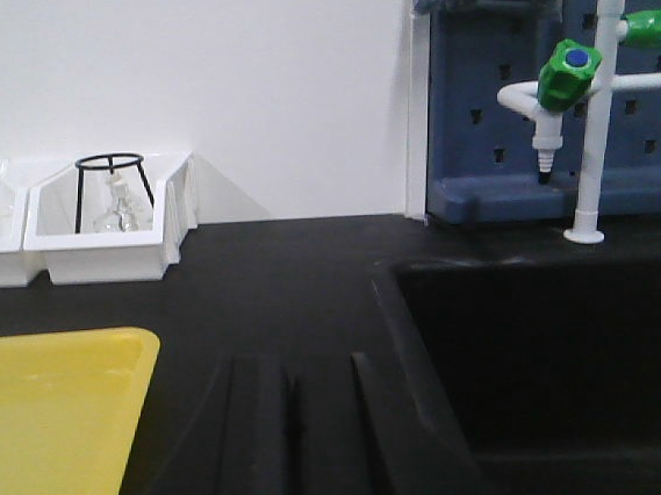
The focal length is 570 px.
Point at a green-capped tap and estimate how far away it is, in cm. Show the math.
Position in the image: (567, 77)
Edges: (544, 65), (589, 88)
Apparent size = sqrt((589 - 544)**2 + (88 - 65)**2) = 51 px
Actual size ~ 4.5 cm
Depth = focal length * actual size / apparent size = 570 * 4.5 / 51 = 50.3 cm
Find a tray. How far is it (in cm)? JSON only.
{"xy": [23, 424], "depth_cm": 41.1}
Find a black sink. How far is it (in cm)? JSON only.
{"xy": [545, 354], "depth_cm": 69.9}
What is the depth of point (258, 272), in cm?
64.4
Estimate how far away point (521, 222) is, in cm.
73.3
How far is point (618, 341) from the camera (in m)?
0.693
